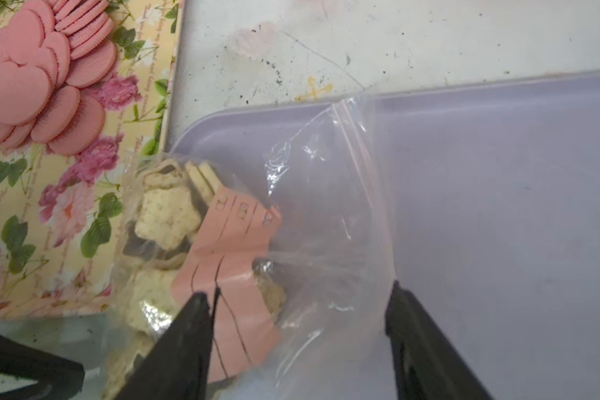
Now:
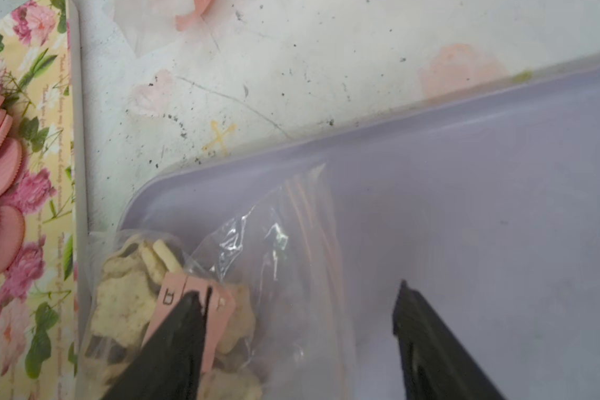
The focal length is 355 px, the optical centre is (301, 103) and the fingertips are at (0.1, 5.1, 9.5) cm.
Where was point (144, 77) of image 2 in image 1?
[248, 22]
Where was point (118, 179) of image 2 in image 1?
[205, 104]
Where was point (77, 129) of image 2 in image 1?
[177, 50]
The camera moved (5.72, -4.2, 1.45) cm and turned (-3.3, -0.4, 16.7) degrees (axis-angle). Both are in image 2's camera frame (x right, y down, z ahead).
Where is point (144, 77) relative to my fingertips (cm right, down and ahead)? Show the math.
Same point in image 1: (248, 22)
Lens distortion: small
With the camera's turn undone = (248, 22) rotated by (3.3, 0.4, -16.7) degrees = (226, 19)
Parallax in x = 226 - 144 = 82 px
Pixels from centre = 226 - 301 = -75 px
Depth = (focal length * move right - pixels from centre * move ahead) / parallax = (355 * 5.72 - (-75) * 1.45) / 82 = (2030.6 - (-108.75)) / 82 = 2139.35 / 82 = 26.1 cm
Right of the camera = (x - centre x) * depth / focal length = (144 - 301) * 26.1 / 355 = -11.5 cm
Down from the camera = (y - centre y) * depth / focal length = (77 - 103) * 26.1 / 355 = -1.9 cm
From the fingertips = (right, down, depth) - fingertips = (-11.5, -1.9, 26.1) - (0.1, 5.1, 9.5) = (-11.6, -7.0, 16.6) cm
Between the fingers? no
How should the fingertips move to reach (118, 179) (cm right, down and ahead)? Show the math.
Same point in image 1: (205, 104)
Lens distortion: small
With the camera's turn undone = (205, 104) rotated by (3.3, 0.4, -16.7) degrees = (209, 111)
Parallax in x = 209 - 118 = 91 px
Pixels from centre = 209 - 301 = -92 px
Depth = (focal length * move right - pixels from centre * move ahead) / parallax = (355 * 5.72 - (-92) * 1.45) / 91 = (2030.6 - (-133.4)) / 91 = 2164 / 91 = 23.8 cm
Right of the camera ~ -12.3 cm
Down from the camera ~ 4.7 cm
From the fingertips = (right, down, depth) - fingertips = (-12.3, 4.7, 23.8) - (0.1, 5.1, 9.5) = (-12.4, -0.4, 14.3) cm
Between the fingers? no
